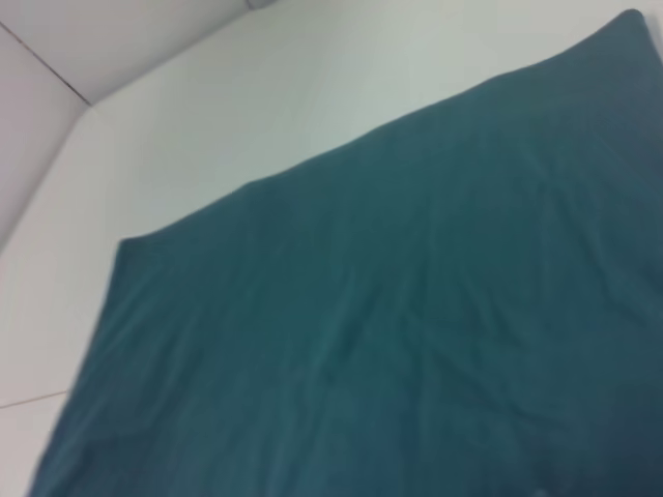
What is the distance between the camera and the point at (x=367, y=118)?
It's 55.4 cm away.

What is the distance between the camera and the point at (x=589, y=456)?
It's 27.6 cm away.

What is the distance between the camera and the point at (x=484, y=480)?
It's 29.7 cm away.

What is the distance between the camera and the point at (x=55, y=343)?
It's 63.3 cm away.

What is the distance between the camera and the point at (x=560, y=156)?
It's 39.5 cm away.

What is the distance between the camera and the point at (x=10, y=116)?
It's 97.4 cm away.

